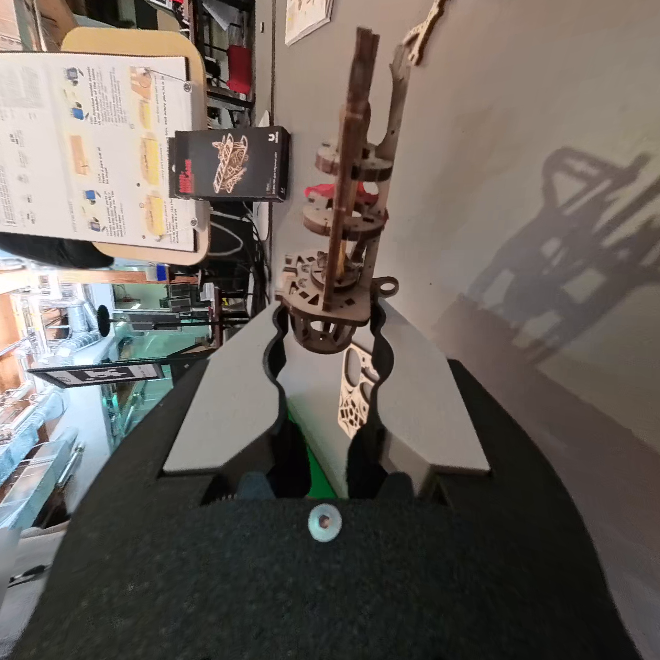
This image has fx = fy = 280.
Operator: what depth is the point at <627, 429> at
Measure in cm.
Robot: The range from the camera to the point at <627, 429> is 9.1 cm.
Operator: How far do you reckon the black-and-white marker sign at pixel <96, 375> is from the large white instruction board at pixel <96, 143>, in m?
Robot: Taking depth into account, the black-and-white marker sign at pixel <96, 375> and the large white instruction board at pixel <96, 143> are 0.749 m apart.
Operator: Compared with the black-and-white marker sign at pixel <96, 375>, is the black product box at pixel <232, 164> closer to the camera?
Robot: Yep
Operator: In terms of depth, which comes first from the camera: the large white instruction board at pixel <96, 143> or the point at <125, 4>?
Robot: Comparing how far the large white instruction board at pixel <96, 143> and the point at <125, 4> are from the camera, the nearer is the large white instruction board at pixel <96, 143>.
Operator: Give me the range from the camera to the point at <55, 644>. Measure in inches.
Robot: Looking through the camera, the point at <55, 644> is about 1.6 in away.
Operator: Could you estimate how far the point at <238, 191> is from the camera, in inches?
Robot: Looking through the camera, the point at <238, 191> is about 16.1 in away.
